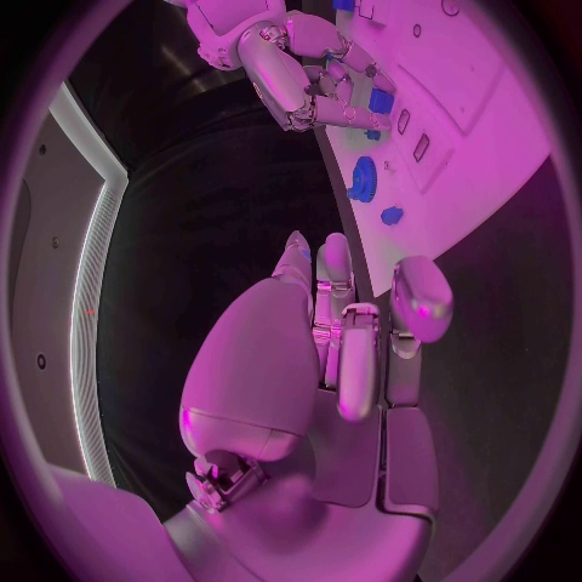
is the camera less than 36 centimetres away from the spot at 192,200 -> No
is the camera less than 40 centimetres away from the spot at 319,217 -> No
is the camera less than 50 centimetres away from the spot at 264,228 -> No
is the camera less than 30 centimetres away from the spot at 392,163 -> Yes
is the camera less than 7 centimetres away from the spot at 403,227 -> No
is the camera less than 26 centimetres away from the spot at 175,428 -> No
